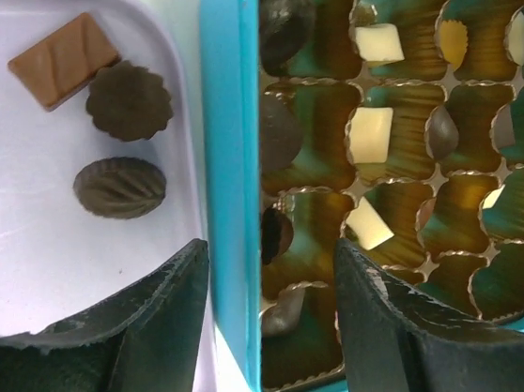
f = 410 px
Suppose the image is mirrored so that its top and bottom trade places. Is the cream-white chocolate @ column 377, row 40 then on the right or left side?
Right
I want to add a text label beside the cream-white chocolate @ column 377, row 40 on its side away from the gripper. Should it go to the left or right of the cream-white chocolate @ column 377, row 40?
Right
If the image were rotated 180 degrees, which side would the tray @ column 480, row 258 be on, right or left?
Left
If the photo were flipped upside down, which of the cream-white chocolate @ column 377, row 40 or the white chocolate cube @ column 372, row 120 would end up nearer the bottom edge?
The cream-white chocolate
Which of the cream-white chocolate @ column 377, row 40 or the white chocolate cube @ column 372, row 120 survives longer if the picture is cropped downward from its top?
The white chocolate cube
